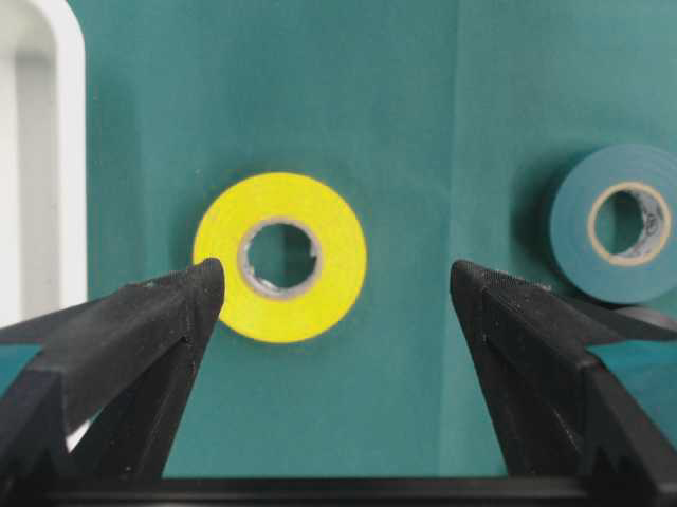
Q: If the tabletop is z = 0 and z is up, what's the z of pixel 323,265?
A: Its height is 0.7 in.
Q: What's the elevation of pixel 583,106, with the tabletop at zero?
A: It's 0.0 in up.
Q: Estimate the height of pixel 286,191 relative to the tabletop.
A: Its height is 0.8 in.
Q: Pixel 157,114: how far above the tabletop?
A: Its height is 0.0 in.
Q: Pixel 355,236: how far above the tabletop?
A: Its height is 0.8 in.
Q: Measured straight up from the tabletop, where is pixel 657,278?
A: It's 0.8 in up.
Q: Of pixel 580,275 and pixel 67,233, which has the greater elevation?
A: It's pixel 67,233.
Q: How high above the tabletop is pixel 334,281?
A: It's 0.7 in up.
